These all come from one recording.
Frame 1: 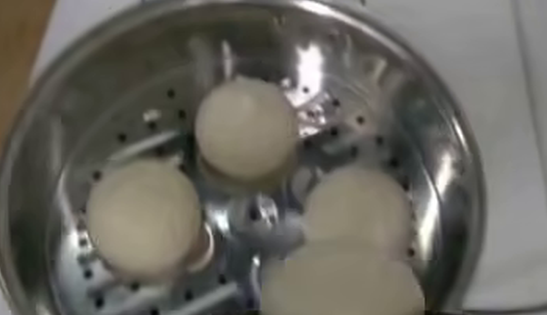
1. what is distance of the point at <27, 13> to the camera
About 1731 millimetres
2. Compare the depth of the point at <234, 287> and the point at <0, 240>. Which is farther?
The point at <234, 287>
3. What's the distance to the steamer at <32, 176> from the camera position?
About 343 millimetres
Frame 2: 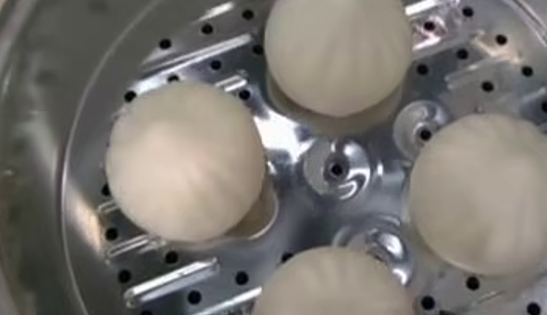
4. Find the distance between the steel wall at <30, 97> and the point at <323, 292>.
About 158 millimetres
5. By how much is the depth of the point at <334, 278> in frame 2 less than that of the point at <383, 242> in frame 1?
101 millimetres
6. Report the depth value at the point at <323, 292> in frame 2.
About 233 millimetres
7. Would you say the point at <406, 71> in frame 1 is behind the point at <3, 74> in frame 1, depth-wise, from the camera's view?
No
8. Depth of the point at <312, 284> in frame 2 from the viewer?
About 235 millimetres
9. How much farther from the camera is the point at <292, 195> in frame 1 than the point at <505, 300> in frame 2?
148 millimetres
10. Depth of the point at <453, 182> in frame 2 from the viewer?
About 232 millimetres
